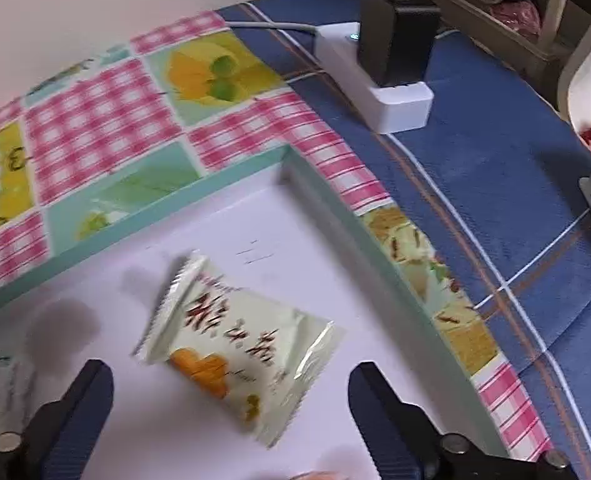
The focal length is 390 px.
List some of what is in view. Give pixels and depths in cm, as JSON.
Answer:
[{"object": "cloth-covered tabletop", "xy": [502, 209], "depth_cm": 23.7}]

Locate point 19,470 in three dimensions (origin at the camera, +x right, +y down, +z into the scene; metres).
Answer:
(-0.054, 0.047, 0.052)

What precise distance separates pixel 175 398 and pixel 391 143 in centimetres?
21.6

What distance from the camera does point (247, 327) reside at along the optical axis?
17.6 centimetres

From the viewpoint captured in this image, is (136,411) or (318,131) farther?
(318,131)

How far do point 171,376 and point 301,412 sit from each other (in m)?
0.069

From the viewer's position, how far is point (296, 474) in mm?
159

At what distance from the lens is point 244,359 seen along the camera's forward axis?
0.552 ft

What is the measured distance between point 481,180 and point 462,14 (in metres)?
0.293

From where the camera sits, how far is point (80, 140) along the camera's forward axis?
0.896 feet

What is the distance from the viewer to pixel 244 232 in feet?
0.740

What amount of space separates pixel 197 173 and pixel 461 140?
196 mm

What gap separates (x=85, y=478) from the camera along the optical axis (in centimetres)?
15.1

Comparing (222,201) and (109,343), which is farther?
(222,201)

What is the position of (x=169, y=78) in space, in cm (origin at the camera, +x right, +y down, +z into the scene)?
(-10.6, -14.5, 30.7)

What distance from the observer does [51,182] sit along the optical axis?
253 millimetres

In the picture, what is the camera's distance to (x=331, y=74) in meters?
0.303

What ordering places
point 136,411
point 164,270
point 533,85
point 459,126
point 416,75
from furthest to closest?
point 533,85 → point 459,126 → point 416,75 → point 164,270 → point 136,411
